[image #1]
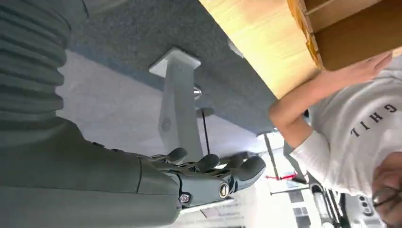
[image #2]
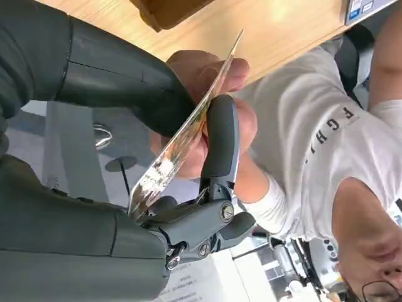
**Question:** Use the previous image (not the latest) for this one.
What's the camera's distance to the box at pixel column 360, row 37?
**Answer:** about 0.8 feet

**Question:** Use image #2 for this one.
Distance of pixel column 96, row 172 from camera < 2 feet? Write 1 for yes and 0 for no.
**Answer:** 0

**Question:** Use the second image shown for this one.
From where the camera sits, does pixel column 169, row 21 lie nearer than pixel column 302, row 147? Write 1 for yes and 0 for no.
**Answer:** 1

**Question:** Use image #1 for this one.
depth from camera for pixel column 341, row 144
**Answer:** about 2.1 feet

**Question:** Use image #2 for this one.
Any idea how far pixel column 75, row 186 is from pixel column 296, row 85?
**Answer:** about 3.1 feet

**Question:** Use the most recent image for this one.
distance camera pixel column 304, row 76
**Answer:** about 2.2 feet

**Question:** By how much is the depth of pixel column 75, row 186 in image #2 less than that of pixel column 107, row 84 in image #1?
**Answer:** 1.8 feet

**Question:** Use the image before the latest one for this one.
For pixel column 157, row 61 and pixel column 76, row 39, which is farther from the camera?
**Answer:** pixel column 157, row 61

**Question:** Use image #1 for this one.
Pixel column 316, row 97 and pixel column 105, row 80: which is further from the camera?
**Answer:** pixel column 105, row 80

